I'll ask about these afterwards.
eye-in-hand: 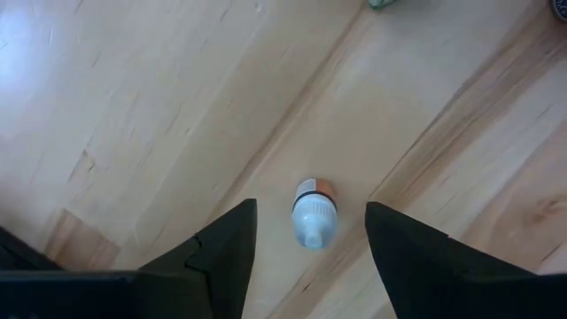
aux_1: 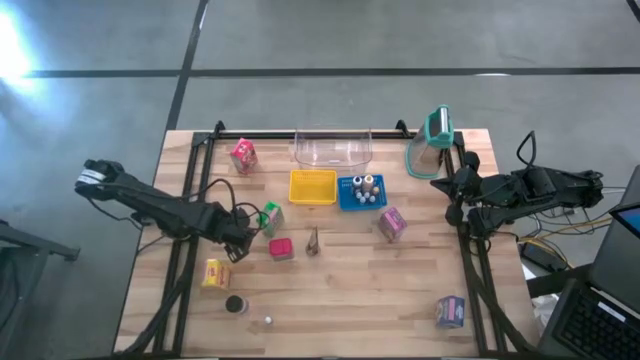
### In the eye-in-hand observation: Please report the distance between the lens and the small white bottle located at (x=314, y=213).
112 millimetres.

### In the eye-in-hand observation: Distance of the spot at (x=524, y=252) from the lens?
134 millimetres.

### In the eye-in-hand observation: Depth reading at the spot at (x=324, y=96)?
128 millimetres.

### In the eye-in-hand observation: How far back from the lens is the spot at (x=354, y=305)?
149 millimetres.

